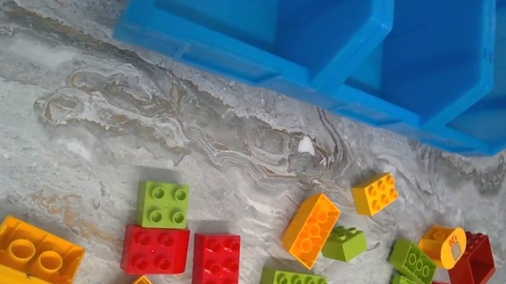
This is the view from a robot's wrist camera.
Suppose someone at the camera is told the orange brick located at (304,238) is leftward of the wide lime brick located at (161,200). Were they told the truth? No
Imagine a barrier running down the left edge of the frame. Which would be nearer to it sideways, the wide lime brick located at (161,200) or the orange brick located at (304,238)? The wide lime brick
